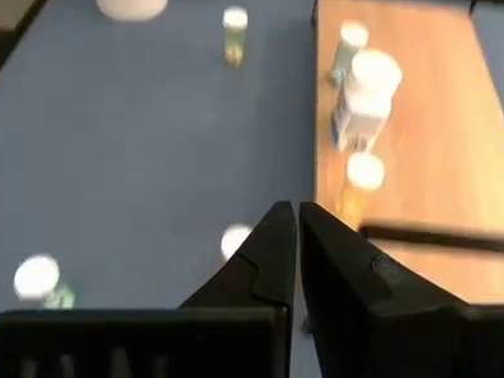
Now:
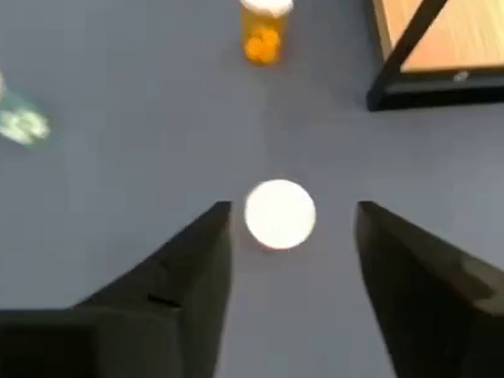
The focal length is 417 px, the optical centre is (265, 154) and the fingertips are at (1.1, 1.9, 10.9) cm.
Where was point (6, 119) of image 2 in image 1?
[52, 297]
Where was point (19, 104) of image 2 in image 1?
[62, 288]
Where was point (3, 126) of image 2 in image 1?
[49, 301]
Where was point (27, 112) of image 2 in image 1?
[64, 292]
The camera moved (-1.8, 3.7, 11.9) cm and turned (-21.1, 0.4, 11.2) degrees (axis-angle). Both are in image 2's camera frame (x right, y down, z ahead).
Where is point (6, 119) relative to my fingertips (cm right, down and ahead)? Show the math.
In image 1: (52, 297)
Lens distortion: small
With the camera's turn undone = (52, 297) rotated by (21.1, -0.4, -11.2) degrees = (79, 175)
Parallax in x = 79 - 6 = 73 px
Pixels from centre = 79 - 265 = -186 px
Depth = (focal length · move right - pixels from centre · move ahead) / parallax = (417 · (-1.8) - (-186) · 11.9) / 73 = (-750.6 - (-2213.4)) / 73 = 1462.8 / 73 = 20.0 cm
Right of the camera = (x - centre x) · depth / focal length = (6 - 265) · 20.0 / 417 = -12.4 cm
Down from the camera = (y - centre y) · depth / focal length = (119 - 154) · 20.0 / 417 = -1.7 cm
Offset = (right, down, depth) - fingertips = (-12.4, -1.7, 20.0) - (1.1, 1.9, 10.9) = (-13.5, -3.6, 9.1) cm
Between the fingers? no
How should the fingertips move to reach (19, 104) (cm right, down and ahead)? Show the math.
In image 1: (62, 288)
Lens distortion: small
With the camera's turn undone = (62, 288) rotated by (21.1, -0.4, -11.2) degrees = (85, 166)
Parallax in x = 85 - 19 = 66 px
Pixels from centre = 85 - 265 = -180 px
Depth = (focal length · move right - pixels from centre · move ahead) / parallax = (417 · (-1.8) - (-180) · 11.9) / 66 = (-750.6 - (-2142)) / 66 = 1391.4 / 66 = 21.1 cm
Right of the camera ≈ -12.6 cm
Down from the camera ≈ -2.5 cm
Offset = (right, down, depth) - fingertips = (-12.6, -2.5, 21.1) - (1.1, 1.9, 10.9) = (-13.7, -4.4, 10.2) cm
Between the fingers? no
